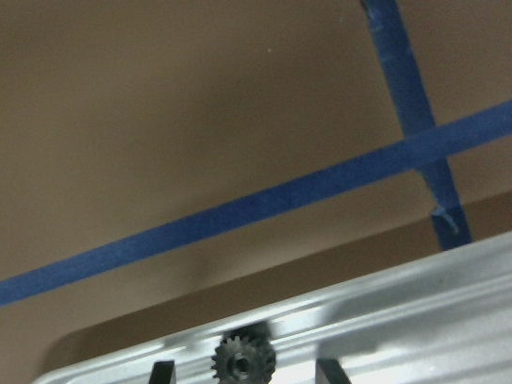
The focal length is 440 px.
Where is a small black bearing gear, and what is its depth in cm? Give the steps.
Position in the image: (244, 358)
Opposite edges: (214, 363), (273, 371)
Span in the image = √((273 − 214)² + (371 − 363)²) = 60 px
True span ≈ 2.1 cm
Depth = focal length × true span / span in the image = 440 × 2.1 / 60 = 15.4 cm
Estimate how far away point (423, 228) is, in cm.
14.3
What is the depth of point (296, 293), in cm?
15.5
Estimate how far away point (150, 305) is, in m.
0.168
